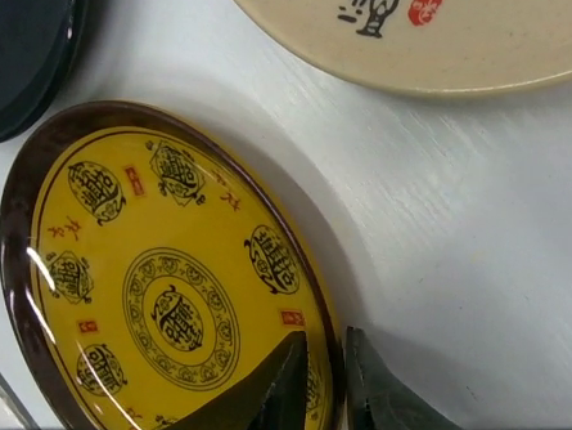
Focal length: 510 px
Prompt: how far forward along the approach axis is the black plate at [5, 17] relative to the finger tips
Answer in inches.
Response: 3.7 in

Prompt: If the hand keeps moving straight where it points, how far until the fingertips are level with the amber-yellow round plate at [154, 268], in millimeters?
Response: 32 mm

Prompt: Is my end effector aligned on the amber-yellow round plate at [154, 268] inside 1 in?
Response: nope

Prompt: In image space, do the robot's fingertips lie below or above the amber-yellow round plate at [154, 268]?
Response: below

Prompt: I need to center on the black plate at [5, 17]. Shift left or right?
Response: left

